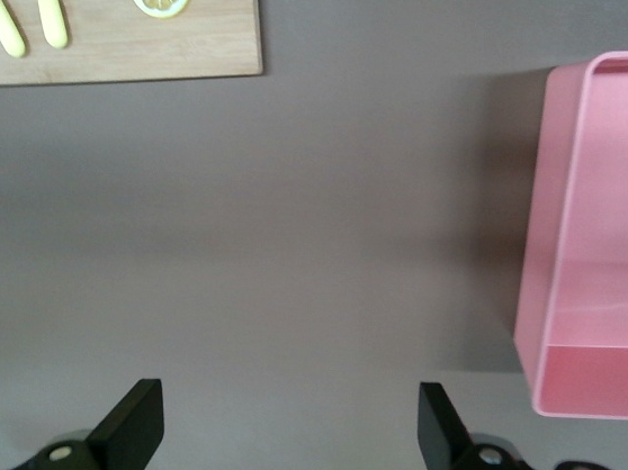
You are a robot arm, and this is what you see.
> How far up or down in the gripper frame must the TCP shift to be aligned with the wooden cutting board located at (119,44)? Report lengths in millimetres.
up: 210 millimetres
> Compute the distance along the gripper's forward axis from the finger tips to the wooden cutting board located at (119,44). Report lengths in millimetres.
~280 millimetres
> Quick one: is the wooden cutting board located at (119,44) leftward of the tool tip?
yes
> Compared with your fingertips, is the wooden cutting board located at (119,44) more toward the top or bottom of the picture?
top
